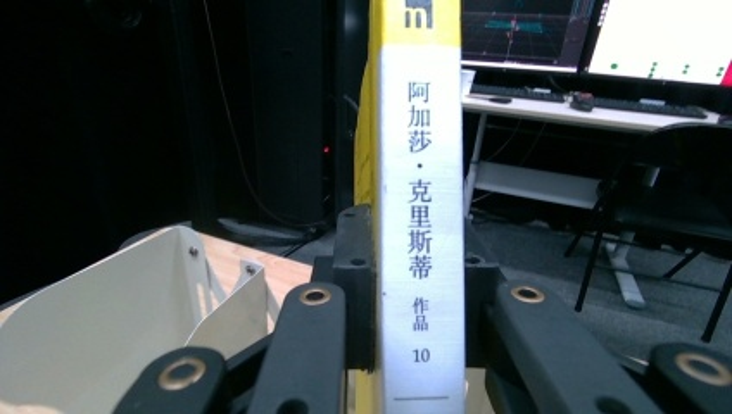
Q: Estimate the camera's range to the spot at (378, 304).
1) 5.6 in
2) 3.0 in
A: 2
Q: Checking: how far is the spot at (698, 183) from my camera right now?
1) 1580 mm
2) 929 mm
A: 1
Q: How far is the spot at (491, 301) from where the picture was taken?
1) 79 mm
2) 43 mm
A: 1
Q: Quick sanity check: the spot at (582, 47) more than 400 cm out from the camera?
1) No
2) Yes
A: 1
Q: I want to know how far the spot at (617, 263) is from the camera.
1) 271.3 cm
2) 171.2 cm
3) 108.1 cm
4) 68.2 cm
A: 2
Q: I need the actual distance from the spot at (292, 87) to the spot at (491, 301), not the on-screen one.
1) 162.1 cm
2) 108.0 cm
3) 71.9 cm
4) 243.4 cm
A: 1
